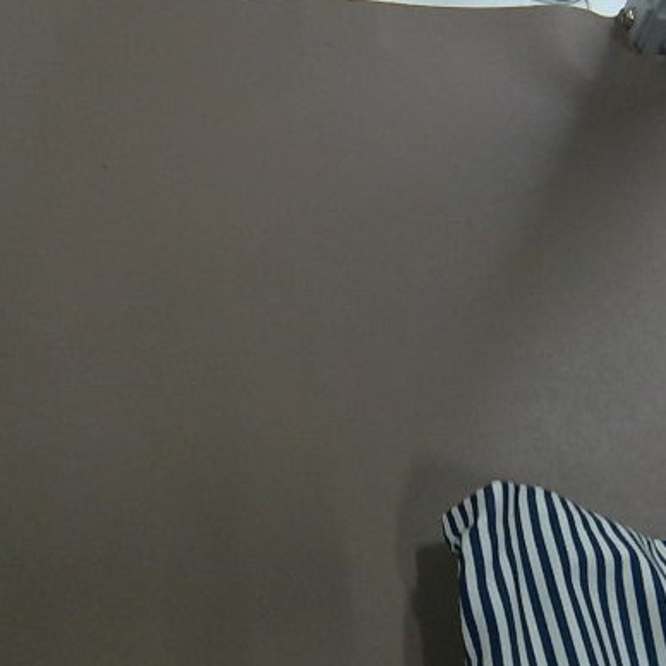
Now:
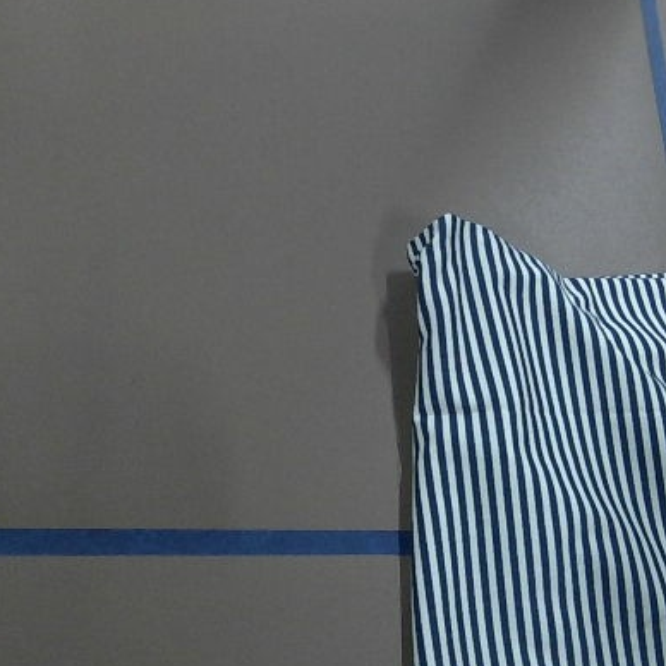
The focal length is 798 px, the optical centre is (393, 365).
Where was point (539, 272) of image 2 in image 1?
[626, 548]
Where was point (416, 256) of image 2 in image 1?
[455, 538]
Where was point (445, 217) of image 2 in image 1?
[493, 485]
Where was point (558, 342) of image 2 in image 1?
[661, 654]
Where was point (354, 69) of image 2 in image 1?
[364, 271]
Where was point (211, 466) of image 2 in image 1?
out of view
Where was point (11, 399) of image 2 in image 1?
out of view
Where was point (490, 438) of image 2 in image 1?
out of view
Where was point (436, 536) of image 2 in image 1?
out of view
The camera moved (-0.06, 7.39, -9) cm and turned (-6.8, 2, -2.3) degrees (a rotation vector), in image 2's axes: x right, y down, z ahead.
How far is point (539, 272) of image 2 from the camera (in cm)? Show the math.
In image 1: (626, 548)
Lens distortion: small
With the camera's turn undone = (626, 548) rotated by (6.8, -2, 2.3) degrees = (586, 458)
Disparity in y = 458 - 272 = 186 px
Pixels from centre = 458 - 365 = 93 px
Depth = (focal length · move down - pixels from centre · move ahead) / disparity = (798 · 7.39 - 93 · (-9)) / 186 = (5897.22 - (-837)) / 186 = 6734.22 / 186 = 36.2 cm
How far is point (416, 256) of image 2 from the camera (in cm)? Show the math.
In image 1: (455, 538)
Lens distortion: small
With the camera's turn undone = (455, 538) rotated by (6.8, -2, 2.3) degrees = (421, 442)
Disparity in y = 442 - 256 = 186 px
Pixels from centre = 442 - 365 = 77 px
Depth = (focal length · move down - pixels from centre · move ahead) / disparity = (798 · 7.39 - 77 · (-9)) / 186 = (5897.22 - (-693)) / 186 = 6590.22 / 186 = 35.4 cm
